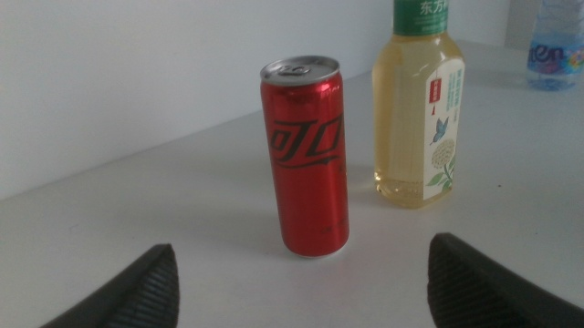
please estimate depth for the red soda can at (307, 157)
Answer:
11.1 in
For a 4 in opening, is the red soda can at (307, 157) narrow enough? (yes/no)
Answer:
Yes
What is the real-world size of the red soda can at (307, 157) at its longest?
Answer:
6.2 in
